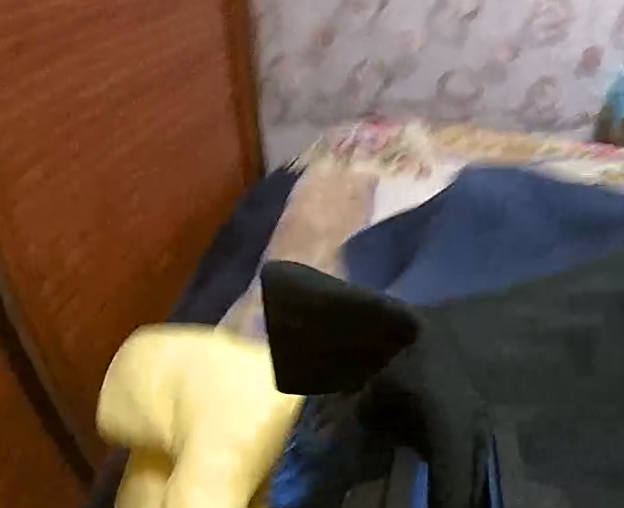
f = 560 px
Is distance camera to the spot at pixel column 106, row 37 smaller than 100 centimetres? (Y/N) Y
Any navy garment in view? (Y/N) Y
how much deeper in the frame is the spot at pixel column 38, row 207 than the spot at pixel column 137, row 484
A rough figure will do. Say it as you would aloud. twenty-two centimetres
